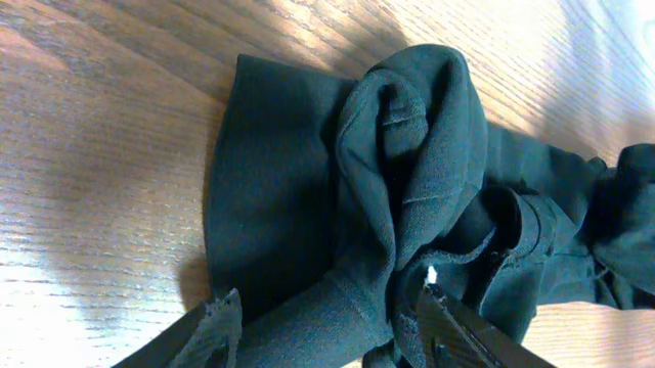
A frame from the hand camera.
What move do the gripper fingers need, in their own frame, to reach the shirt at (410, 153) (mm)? 37 mm right, 19 mm up and 69 mm forward to get there.
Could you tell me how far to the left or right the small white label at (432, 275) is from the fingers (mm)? Best guess: 50 mm right.
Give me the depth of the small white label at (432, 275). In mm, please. Maybe 161 mm.
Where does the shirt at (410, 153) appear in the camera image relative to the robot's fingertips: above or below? In the camera image, the shirt at (410, 153) is above the robot's fingertips.
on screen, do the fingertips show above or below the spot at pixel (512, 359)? In the image, the fingertips are above the spot at pixel (512, 359).
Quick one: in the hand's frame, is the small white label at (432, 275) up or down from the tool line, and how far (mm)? The up/down move of the end effector in its own frame that lines it up with the small white label at (432, 275) is 38 mm down.
